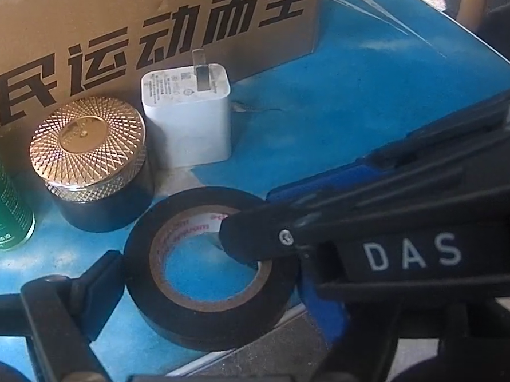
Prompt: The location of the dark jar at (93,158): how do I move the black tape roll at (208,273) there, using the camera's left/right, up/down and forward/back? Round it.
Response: Left 0.05 m / up 0.05 m / back 0.01 m.

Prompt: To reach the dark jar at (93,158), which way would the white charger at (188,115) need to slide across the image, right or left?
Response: Left.

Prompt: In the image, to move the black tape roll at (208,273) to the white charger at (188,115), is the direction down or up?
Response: Up.

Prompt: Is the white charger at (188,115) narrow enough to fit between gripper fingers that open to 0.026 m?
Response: No.

